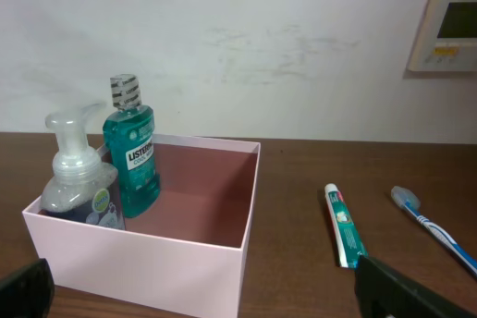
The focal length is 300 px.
(1) Of the two upright gridlines in a rule-of-thirds overlay, which one, right or left, is more distant from the mouthwash bottle at pixel 130,158?
Solution: right
(2) Which vertical edge of the frame is not the closest one to the pump bottle at pixel 79,189, right or left?
Solution: right
